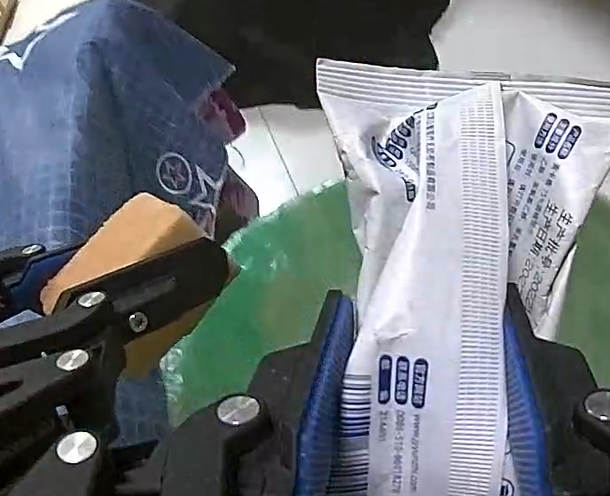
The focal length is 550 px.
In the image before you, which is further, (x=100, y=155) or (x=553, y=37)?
(x=553, y=37)

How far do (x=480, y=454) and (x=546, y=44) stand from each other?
1073 mm

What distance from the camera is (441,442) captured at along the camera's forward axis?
0.275 ft

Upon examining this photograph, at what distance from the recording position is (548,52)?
36.91 inches

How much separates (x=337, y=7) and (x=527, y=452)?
111.4 centimetres

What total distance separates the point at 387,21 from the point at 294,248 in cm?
91.2

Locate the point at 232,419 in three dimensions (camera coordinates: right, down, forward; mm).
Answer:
(-11, 25, 76)

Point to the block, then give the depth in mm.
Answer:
[144, 233], 142 mm

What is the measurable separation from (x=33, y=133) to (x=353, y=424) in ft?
1.234

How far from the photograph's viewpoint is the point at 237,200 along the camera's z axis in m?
0.605

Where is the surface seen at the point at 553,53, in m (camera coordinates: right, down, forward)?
(0.479, -0.378, 0.933)

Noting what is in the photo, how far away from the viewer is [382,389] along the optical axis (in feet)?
0.295

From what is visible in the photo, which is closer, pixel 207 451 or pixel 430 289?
pixel 207 451

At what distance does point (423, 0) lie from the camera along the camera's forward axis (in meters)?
1.098

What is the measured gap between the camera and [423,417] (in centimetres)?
8.6

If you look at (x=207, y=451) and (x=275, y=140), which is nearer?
(x=207, y=451)

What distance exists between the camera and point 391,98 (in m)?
0.120

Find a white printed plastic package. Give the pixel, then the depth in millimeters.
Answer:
[473,211], 98 millimeters

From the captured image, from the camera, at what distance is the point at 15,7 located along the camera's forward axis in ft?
7.643
